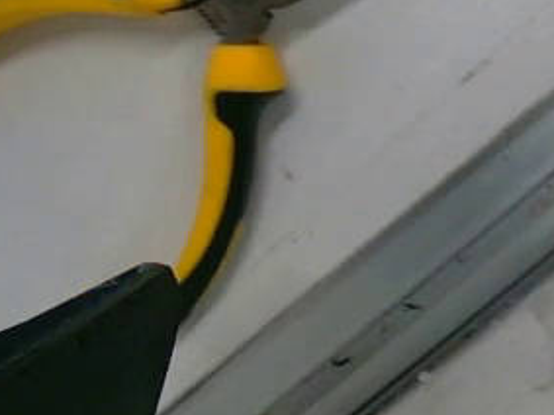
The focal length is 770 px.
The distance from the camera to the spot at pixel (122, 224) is 22.3 centimeters.
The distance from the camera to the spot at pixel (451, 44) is 19.1 centimeters.
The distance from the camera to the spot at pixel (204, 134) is 19.6 centimeters.
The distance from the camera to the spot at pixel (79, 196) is 22.4 centimeters.
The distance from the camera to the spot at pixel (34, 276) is 23.3 centimeters.
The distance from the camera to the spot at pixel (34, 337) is 11.2 centimeters.
